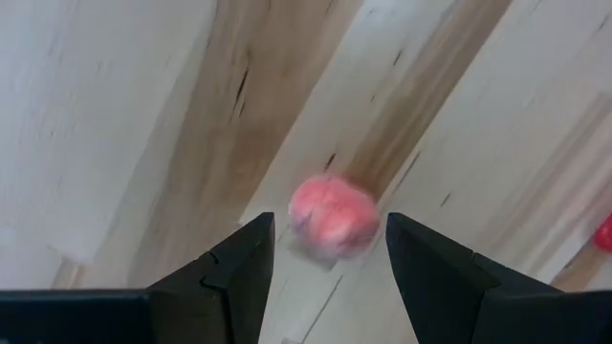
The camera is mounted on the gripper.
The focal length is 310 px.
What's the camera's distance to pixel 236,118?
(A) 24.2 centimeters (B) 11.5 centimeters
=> B
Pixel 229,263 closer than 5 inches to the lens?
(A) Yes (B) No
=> A
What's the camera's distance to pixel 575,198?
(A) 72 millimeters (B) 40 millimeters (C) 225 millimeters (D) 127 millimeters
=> D
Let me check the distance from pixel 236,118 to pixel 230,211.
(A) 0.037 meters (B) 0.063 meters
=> A
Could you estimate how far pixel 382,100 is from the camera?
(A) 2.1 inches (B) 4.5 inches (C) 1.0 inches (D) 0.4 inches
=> B
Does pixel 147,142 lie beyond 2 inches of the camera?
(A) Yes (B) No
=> A
